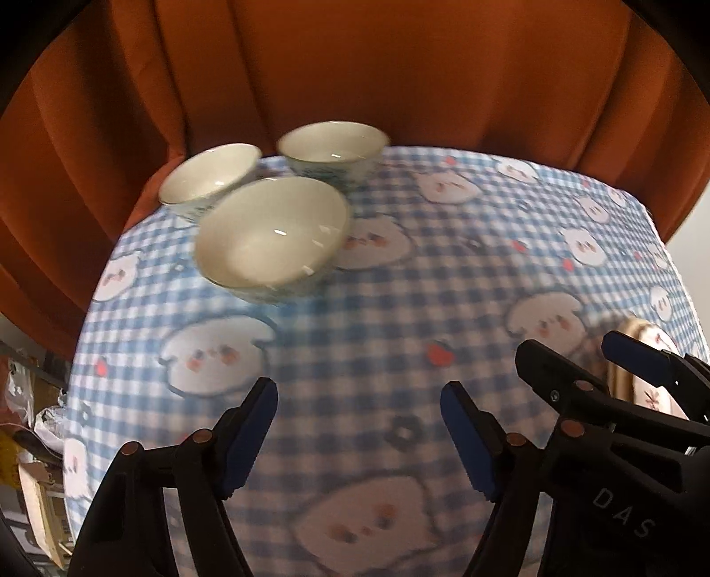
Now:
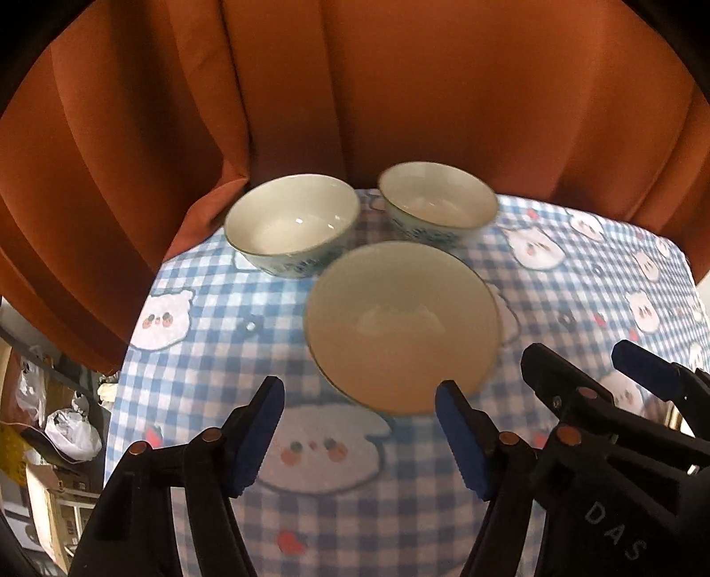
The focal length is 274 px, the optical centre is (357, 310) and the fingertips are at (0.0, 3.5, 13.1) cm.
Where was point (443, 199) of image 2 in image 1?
[343, 149]
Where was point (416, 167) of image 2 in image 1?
[314, 126]
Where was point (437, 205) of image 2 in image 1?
[338, 155]
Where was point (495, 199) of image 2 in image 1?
[384, 141]
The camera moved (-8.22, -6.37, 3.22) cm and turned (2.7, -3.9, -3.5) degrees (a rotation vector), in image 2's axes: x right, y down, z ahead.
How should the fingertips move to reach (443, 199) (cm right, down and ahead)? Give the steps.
Match in image 1: (343, 149)
Lens distortion: too large to triangulate
Depth by eye ~ 28.9 cm
Right of the camera ~ 10.1 cm
Down from the camera ~ -12.9 cm
From the fingertips = (right, down, depth) - fingertips = (10.1, -12.9, 28.9) - (0.0, 3.5, 13.1) = (10.1, -16.4, 15.8) cm
Between the fingers? no
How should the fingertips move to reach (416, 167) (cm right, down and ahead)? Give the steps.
Match in image 1: (314, 126)
Lens distortion: too large to triangulate
Depth by eye ~ 27.8 cm
Right of the camera ~ 6.7 cm
Down from the camera ~ -16.4 cm
From the fingertips = (right, down, depth) - fingertips = (6.7, -16.4, 27.8) - (0.0, 3.5, 13.1) = (6.7, -19.9, 14.7) cm
Between the fingers? no
